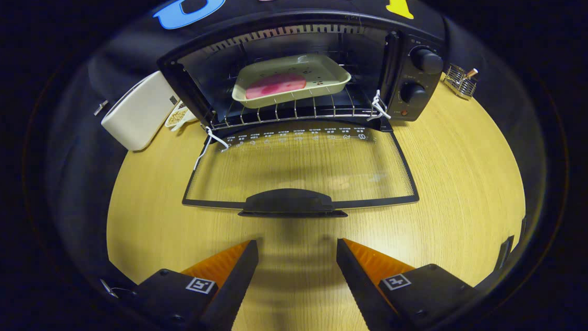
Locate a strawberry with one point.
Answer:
strawberry not found
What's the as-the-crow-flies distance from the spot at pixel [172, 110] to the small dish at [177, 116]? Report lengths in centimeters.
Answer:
~5.9 centimeters
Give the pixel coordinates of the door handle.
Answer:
[290, 201]
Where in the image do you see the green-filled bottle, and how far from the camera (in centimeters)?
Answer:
not visible
